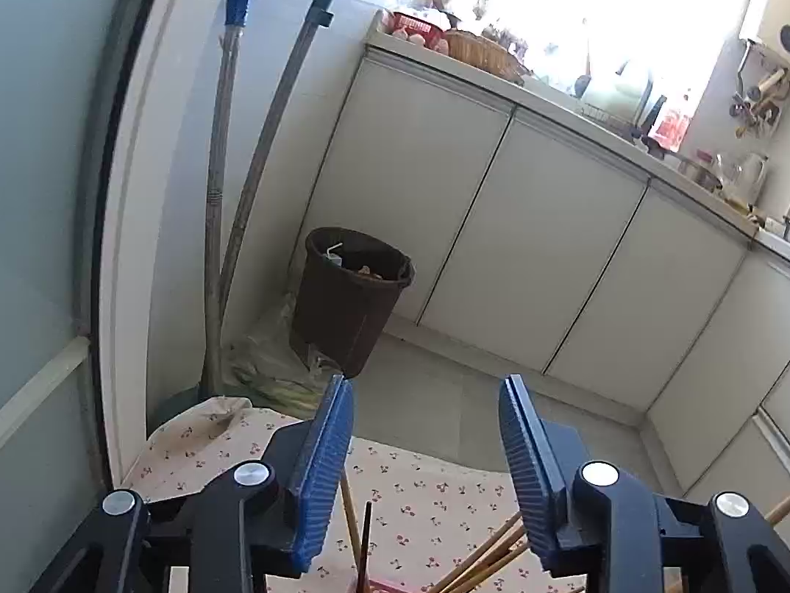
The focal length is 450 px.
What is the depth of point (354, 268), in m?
1.142
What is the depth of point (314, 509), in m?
0.076
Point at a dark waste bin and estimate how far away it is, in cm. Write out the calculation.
Pixel: (345, 306)
Edges: (300, 283), (388, 318)
Size in pixels = sqrt((388 - 300)^2 + (318 - 283)^2) = 95 px
Real size: about 21.5 cm
Distance = focal length * real size / size in pixels = 450 * 21.5 / 95 = 101.8 cm
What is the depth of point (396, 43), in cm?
100.5
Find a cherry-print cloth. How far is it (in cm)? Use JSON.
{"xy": [435, 509], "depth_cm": 49.6}
